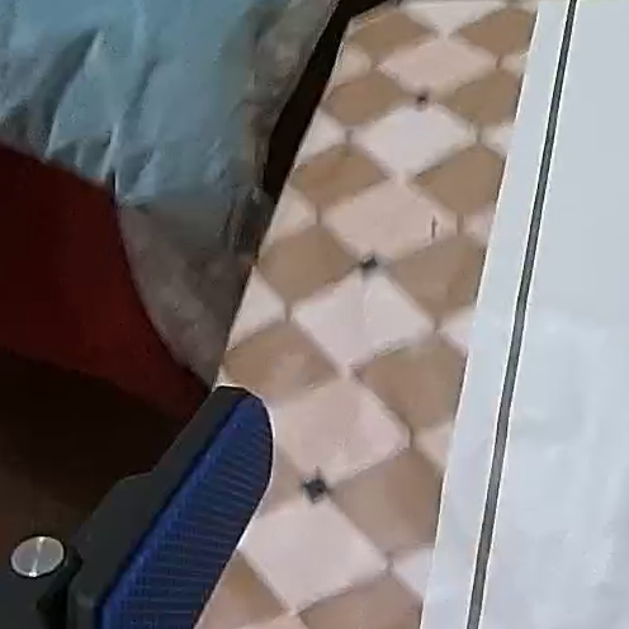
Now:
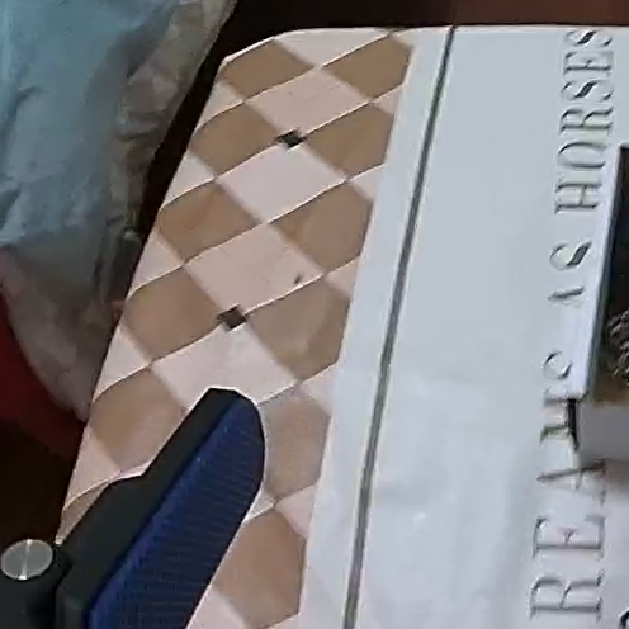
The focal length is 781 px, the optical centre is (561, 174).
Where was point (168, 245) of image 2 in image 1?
[302, 199]
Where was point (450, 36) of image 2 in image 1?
[573, 1]
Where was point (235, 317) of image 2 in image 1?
[371, 264]
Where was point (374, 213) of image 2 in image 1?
[507, 166]
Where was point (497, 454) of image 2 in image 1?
out of view
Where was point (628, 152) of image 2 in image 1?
out of view
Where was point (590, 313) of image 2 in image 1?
out of view
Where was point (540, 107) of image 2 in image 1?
out of view
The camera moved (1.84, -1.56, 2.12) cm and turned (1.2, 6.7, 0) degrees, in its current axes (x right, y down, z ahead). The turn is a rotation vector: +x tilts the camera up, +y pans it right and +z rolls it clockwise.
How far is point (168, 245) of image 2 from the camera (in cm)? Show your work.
Match in image 1: (302, 199)
Lens distortion: too large to triangulate
Estimated depth ≈ 38.9 cm
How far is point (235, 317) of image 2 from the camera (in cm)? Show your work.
Match in image 1: (371, 264)
Lens distortion: too large to triangulate
Estimated depth ≈ 36.1 cm
